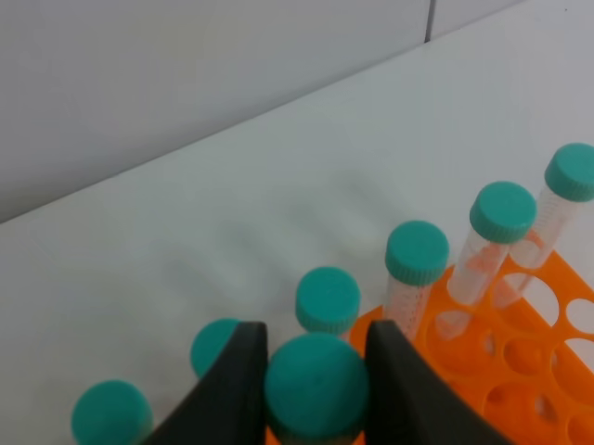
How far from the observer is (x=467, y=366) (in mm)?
243

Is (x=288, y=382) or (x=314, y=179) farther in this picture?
(x=314, y=179)

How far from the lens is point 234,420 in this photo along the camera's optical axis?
0.08 m

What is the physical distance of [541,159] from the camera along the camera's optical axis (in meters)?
0.37

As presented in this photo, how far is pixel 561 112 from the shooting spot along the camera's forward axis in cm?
39.9

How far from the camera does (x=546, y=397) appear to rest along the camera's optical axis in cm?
22.9

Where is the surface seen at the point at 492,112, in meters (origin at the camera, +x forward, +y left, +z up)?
(0.399, -0.134, 0.080)

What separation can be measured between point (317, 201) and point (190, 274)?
0.296 feet

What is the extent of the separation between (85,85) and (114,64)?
2.1 cm

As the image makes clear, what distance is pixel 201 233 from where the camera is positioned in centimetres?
33.5

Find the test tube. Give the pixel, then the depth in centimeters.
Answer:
(316,387), 10.2 centimeters

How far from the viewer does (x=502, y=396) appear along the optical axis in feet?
0.79

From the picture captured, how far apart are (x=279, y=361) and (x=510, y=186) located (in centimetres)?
12.2

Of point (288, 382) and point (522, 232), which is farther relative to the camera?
point (522, 232)

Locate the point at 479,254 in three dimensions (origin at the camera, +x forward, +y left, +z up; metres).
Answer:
(0.208, -0.065, -0.011)

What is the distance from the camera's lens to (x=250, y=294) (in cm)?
30.9

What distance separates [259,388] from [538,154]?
32.5cm

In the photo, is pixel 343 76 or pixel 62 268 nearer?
pixel 62 268

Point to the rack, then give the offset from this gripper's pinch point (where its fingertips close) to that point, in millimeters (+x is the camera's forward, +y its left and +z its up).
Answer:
[519, 370], offset (116, -88, -31)
